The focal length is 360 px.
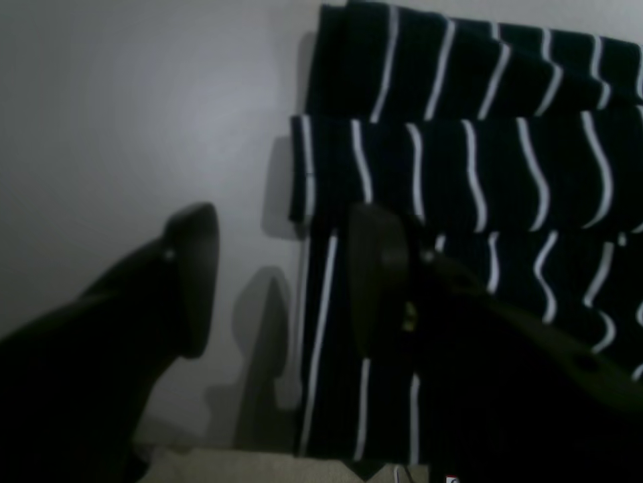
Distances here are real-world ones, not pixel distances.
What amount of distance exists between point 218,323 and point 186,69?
0.420 ft

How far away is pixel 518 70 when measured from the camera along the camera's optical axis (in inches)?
6.90

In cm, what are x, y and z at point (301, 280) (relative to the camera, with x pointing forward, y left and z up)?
(17.7, 1.0, -1.9)

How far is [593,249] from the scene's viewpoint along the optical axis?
0.606 feet

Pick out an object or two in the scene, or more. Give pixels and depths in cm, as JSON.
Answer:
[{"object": "t-shirt", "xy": [492, 167], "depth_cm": 17.3}]

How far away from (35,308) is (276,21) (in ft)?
0.615

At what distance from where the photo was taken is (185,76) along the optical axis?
179mm

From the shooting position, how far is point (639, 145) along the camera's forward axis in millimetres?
175

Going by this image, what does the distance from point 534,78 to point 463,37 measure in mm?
39

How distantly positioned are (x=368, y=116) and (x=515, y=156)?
0.229 ft

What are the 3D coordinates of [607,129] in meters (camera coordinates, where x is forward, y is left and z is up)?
(0.177, -0.130, 0.051)

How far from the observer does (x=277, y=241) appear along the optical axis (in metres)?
0.177

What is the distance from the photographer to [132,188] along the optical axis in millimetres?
175

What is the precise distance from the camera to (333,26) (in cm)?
17.0

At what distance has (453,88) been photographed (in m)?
0.175
